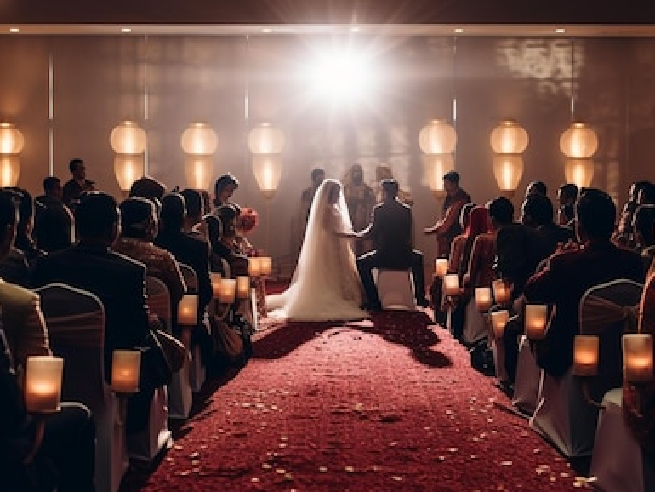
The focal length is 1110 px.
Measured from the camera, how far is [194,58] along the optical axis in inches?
589

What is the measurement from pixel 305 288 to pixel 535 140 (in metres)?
5.82

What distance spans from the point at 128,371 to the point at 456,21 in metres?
10.2

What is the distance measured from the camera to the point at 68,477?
3.26 meters

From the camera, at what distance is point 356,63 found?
49.2 feet

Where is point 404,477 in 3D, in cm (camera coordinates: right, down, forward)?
(31, 94, 449)

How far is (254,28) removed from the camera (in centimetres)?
1386

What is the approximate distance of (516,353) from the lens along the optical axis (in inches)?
249

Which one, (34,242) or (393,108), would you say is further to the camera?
(393,108)

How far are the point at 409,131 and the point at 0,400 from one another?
41.4 ft

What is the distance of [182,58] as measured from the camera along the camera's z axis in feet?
49.1

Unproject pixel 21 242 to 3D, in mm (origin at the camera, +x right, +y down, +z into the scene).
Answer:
(-1562, -17, 5691)

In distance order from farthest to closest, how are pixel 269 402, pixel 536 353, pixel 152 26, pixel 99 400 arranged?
pixel 152 26, pixel 269 402, pixel 536 353, pixel 99 400

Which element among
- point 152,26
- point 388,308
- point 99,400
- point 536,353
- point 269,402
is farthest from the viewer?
point 152,26

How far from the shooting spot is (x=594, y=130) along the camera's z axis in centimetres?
1487

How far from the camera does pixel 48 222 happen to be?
494cm

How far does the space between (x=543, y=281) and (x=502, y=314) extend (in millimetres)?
1332

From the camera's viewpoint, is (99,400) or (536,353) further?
(536,353)

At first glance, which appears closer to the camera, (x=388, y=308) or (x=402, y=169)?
(x=388, y=308)

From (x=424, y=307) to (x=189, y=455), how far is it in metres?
6.49

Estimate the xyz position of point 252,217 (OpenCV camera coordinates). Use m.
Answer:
(-0.71, -0.27, 10.56)

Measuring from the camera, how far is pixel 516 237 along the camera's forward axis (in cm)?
675

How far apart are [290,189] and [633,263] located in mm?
10324
